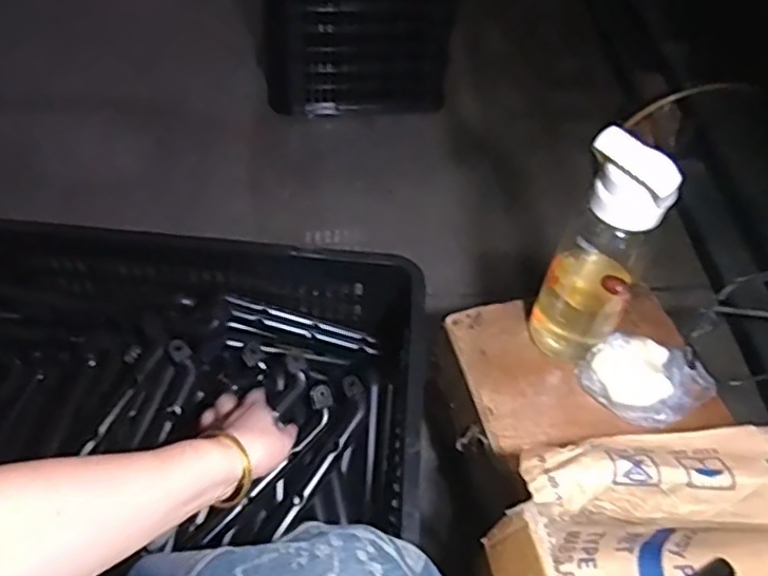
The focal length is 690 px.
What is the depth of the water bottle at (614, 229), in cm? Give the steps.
Endpoints: (644, 143), (566, 360)
True span ~ 23.6 cm
Span in pixels = sqrt((644 - 566)**2 + (360 - 143)**2) = 231 px
Depth = focal length * true span / span in pixels = 690 * 23.6 / 231 = 70.5 cm
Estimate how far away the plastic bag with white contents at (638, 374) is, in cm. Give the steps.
Endpoints: (578, 380), (714, 381)
True span ~ 15.0 cm
Span in pixels = sqrt((714 - 578)**2 + (381 - 380)**2) = 136 px
Depth = focal length * true span / span in pixels = 690 * 15.0 / 136 = 76.1 cm
